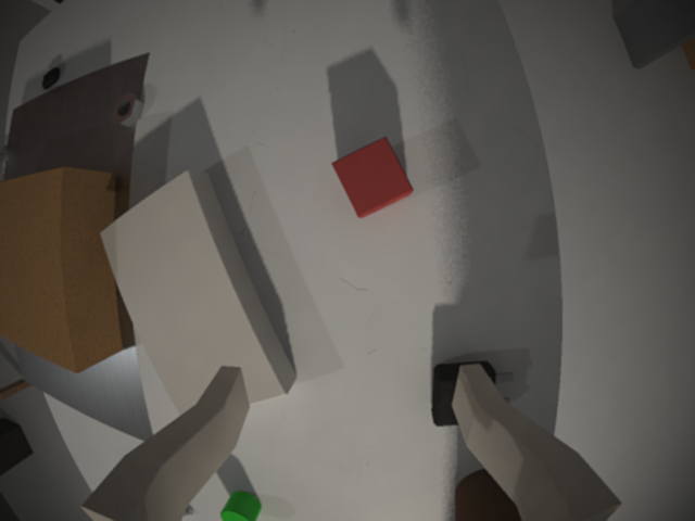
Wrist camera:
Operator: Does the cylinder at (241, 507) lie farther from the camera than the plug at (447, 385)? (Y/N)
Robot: Y
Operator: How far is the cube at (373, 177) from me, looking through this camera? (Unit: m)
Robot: Estimated at 0.186 m.
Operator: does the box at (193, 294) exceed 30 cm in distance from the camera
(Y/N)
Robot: N
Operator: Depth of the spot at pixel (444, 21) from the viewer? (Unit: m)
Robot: That's 0.200 m.
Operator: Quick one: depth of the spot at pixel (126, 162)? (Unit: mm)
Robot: I'd estimate 241 mm.
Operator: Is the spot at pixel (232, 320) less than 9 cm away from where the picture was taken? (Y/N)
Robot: N
